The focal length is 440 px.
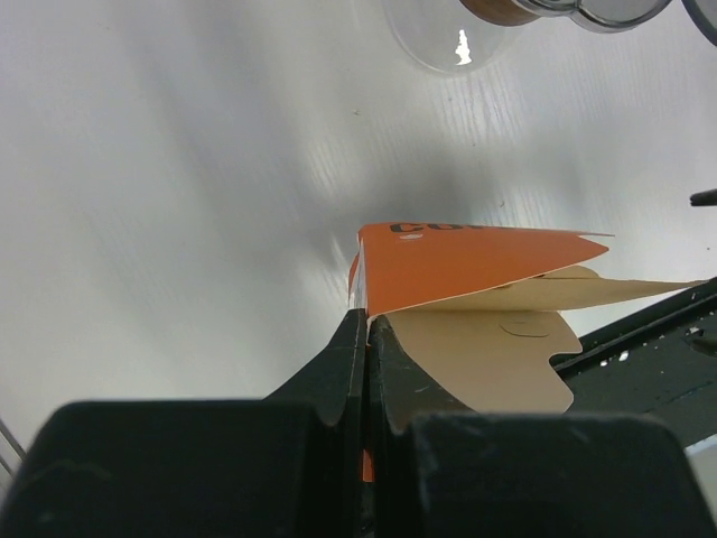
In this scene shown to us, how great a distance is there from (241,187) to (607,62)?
0.261m

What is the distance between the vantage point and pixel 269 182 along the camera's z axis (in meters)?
0.279

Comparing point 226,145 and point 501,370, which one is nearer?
point 501,370

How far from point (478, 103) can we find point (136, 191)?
8.89 inches

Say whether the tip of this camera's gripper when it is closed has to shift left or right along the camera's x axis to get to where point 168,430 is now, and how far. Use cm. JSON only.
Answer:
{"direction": "left", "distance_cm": 1.6}

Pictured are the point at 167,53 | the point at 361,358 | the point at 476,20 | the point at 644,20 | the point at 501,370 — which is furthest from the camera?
the point at 476,20

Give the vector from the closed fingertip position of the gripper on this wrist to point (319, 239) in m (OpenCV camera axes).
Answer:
(-0.031, -0.039, 0.144)

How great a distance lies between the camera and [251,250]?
0.943 ft

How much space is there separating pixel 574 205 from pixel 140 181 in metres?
0.295

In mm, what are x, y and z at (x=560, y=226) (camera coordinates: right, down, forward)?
(145, -31, 321)

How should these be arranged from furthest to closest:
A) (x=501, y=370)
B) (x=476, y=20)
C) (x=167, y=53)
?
(x=476, y=20), (x=167, y=53), (x=501, y=370)

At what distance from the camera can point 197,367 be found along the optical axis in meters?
0.301

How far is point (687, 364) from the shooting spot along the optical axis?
0.369 metres

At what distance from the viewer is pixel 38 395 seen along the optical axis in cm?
28.7

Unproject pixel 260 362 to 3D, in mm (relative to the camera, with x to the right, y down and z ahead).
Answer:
(-73, 65, 308)

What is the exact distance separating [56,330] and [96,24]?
0.187m

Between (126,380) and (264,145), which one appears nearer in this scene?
(264,145)

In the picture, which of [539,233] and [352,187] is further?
[352,187]

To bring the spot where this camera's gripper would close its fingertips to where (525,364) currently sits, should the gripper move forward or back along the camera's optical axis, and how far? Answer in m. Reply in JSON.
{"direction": "forward", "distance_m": 0.056}

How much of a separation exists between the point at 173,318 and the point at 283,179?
0.387 feet

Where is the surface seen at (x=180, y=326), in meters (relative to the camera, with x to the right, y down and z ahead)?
(-0.123, 0.038, 0.292)

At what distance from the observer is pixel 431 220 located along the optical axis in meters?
0.303

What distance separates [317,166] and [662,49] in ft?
0.831

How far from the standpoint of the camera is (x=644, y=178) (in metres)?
0.323

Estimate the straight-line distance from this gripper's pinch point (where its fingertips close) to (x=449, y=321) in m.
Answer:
0.084

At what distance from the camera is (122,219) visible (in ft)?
0.884

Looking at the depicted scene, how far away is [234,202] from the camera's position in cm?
27.8
